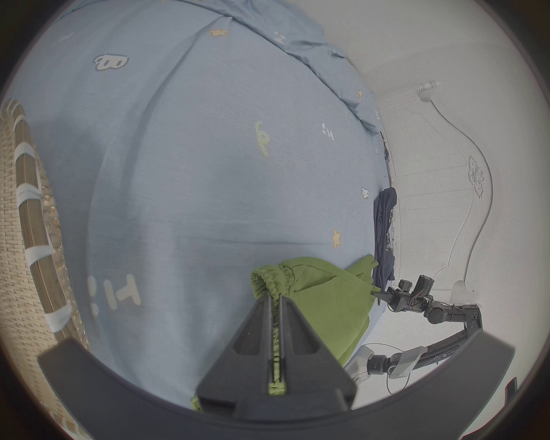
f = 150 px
The actual distance between the point at 237,253 and the point at 169,223 is close to 0.074 meters.
Between the point at 169,223 and the point at 368,185, the nearer to the camera turns out to be the point at 169,223.
The image puts the point at 349,186 at a depth of 0.341 meters.
Along the camera's viewing axis, the point at 247,178 is 0.166 meters out.
In the comparison between the point at 383,249 and the point at 237,253, the closer to the camera is the point at 237,253.
